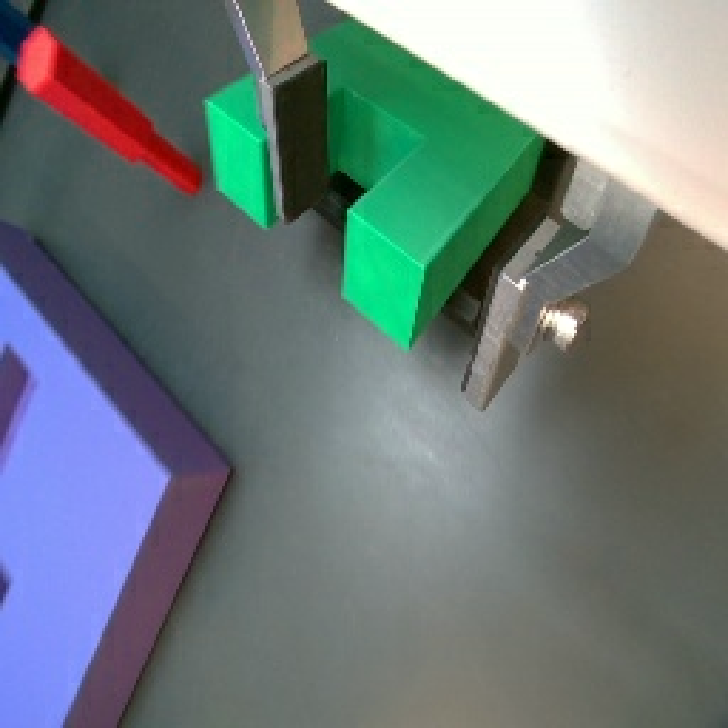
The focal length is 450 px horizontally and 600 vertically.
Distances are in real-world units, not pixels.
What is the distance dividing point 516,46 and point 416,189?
0.274 ft

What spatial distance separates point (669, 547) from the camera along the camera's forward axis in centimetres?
18.6

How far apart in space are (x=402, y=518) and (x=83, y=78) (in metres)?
0.217

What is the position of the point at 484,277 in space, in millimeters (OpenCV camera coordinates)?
(62, -32, 212)

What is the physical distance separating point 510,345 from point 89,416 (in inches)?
8.31

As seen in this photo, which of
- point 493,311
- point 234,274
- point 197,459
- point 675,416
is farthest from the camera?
point 234,274

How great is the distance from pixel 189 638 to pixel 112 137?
0.213 metres

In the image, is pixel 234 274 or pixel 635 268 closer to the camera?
pixel 635 268

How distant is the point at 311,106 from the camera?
0.156m

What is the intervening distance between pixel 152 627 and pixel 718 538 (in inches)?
11.15

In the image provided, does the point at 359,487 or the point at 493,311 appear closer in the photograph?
the point at 493,311

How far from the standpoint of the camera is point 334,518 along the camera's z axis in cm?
23.7

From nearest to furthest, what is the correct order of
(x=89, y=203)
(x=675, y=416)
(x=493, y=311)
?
(x=493, y=311) → (x=675, y=416) → (x=89, y=203)

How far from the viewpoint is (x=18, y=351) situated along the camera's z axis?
0.824 feet

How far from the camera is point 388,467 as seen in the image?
229 millimetres

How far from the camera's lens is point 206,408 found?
270 millimetres

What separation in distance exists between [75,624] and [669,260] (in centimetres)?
31.1

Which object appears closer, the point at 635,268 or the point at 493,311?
the point at 493,311

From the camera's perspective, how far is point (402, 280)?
14.3 centimetres

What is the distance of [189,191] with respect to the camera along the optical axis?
28.1cm

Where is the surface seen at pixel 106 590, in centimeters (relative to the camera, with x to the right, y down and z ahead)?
(-12.2, 8.2, 21.7)

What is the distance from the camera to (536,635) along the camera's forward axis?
20.1 cm

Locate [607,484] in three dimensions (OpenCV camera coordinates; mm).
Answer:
(111, 39, 196)
